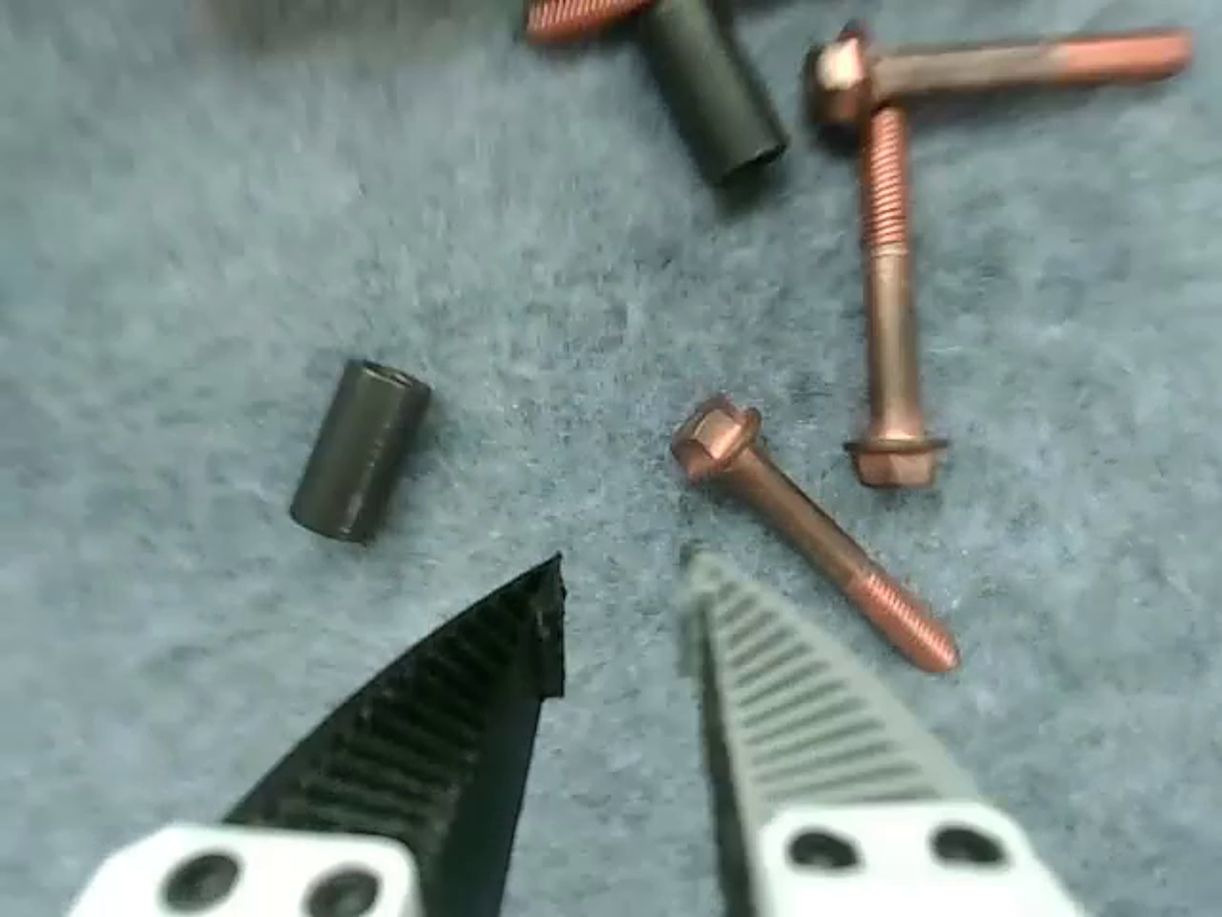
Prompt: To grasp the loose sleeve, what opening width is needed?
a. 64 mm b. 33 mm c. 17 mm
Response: c.

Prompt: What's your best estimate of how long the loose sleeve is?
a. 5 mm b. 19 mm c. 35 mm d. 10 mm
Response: c.

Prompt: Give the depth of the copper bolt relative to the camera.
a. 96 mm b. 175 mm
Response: b.

